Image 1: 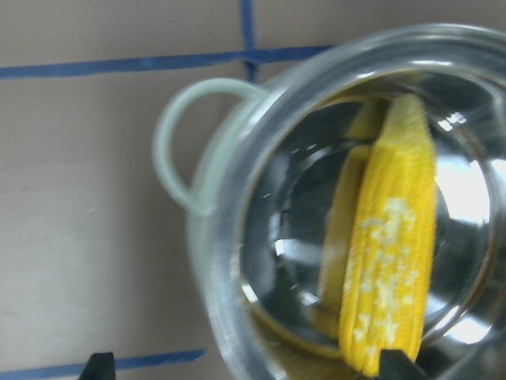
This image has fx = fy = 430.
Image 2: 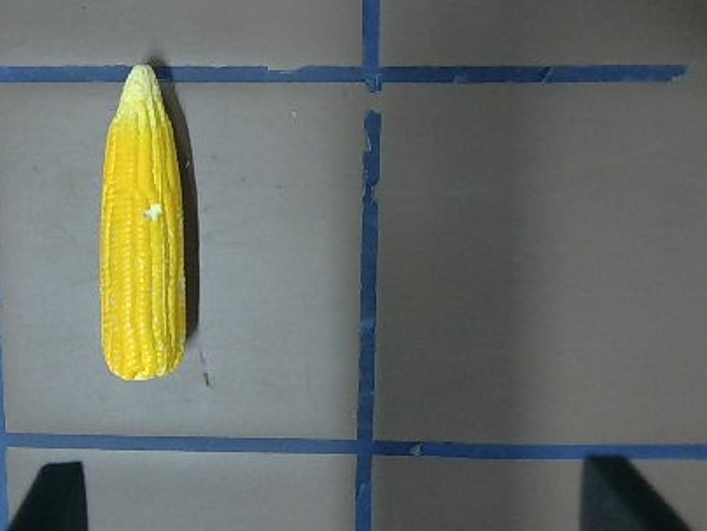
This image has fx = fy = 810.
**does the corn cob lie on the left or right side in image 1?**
Right.

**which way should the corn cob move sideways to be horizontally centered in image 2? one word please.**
Right.

